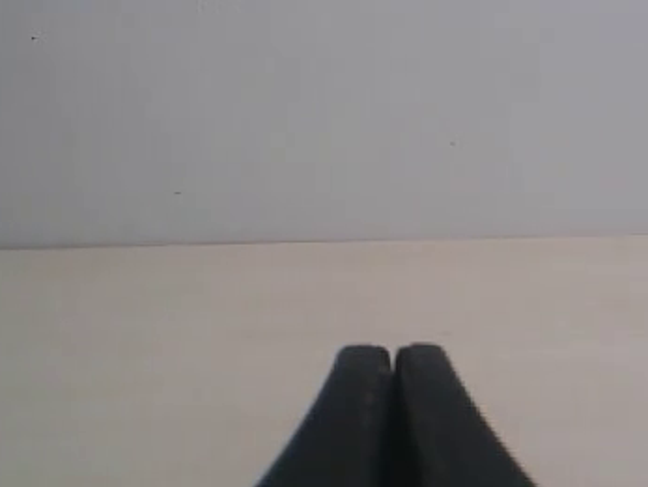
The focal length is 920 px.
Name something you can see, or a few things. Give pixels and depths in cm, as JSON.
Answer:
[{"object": "table", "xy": [38, 362], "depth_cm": 56.7}]

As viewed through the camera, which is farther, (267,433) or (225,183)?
(225,183)

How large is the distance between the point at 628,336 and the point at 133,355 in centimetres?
29.9

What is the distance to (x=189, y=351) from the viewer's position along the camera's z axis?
0.568 m

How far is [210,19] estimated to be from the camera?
2.080 ft

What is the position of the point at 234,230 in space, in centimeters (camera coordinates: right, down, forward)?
(-6.8, -1.0, 71.1)

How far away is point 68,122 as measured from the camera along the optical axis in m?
0.673

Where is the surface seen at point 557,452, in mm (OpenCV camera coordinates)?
(117, 104, 468)

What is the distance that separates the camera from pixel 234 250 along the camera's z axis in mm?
693

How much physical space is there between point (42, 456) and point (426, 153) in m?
0.334

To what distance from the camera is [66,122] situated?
2.209ft

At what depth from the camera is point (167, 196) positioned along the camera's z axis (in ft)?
2.294

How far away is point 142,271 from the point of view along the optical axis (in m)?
0.667

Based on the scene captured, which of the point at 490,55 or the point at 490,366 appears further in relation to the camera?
the point at 490,55

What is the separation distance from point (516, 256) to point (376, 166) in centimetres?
12.2

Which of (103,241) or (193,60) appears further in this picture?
(103,241)

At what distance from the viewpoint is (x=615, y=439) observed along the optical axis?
0.475m

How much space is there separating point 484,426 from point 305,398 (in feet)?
1.405
